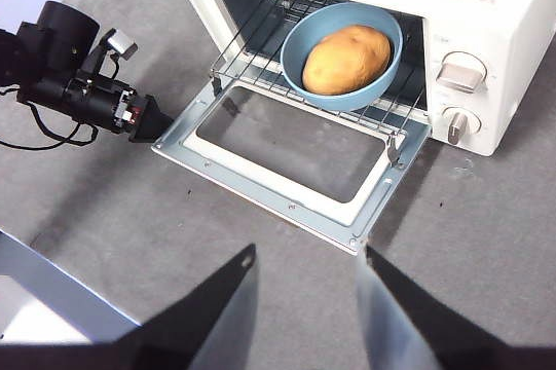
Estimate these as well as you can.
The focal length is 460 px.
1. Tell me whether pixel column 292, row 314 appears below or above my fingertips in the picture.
Below
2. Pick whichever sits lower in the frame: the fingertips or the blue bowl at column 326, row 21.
The fingertips
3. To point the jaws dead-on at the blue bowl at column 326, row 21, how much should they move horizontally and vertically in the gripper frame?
Right 1.9 centimeters, up 4.0 centimeters
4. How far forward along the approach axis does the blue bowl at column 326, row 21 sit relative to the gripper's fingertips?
37.3 centimeters
